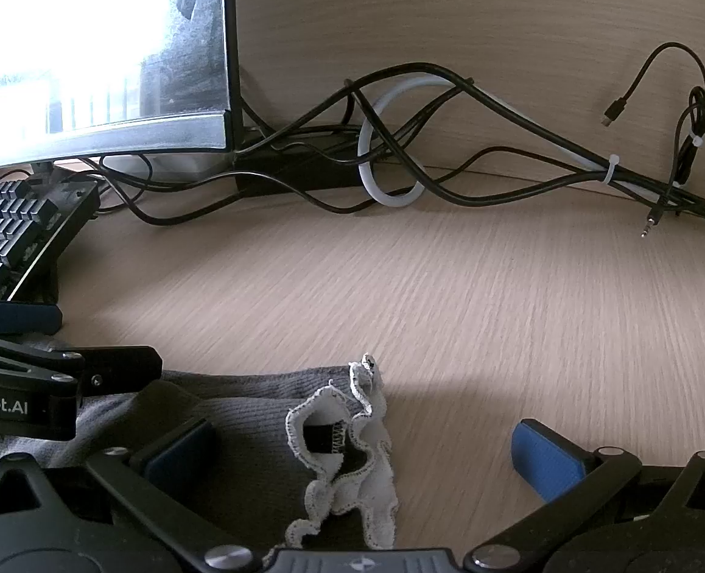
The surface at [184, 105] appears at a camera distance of 16.6 centimeters.
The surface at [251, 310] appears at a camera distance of 22.5 centimeters.
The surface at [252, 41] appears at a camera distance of 34.8 centimeters.
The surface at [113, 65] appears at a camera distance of 17.6 centimeters.
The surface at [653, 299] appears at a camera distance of 20.2 centimeters.
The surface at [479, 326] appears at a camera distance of 19.9 centimeters.
